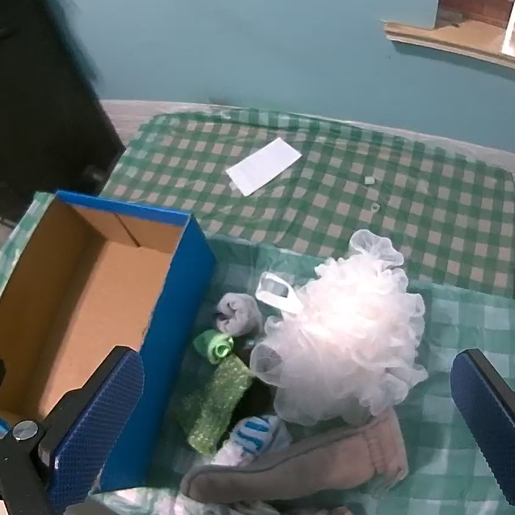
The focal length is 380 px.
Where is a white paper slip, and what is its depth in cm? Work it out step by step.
Position in the image: (273, 158)
Edge pixels: (235, 184), (290, 145)
Apparent size = sqrt((290 - 235)^2 + (184 - 145)^2) = 67 px
Actual size: about 18.6 cm
Depth = focal length * actual size / apparent size = 380 * 18.6 / 67 = 105.5 cm
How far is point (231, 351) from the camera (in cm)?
41.4
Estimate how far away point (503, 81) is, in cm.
71.7
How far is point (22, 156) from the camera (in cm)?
92.6
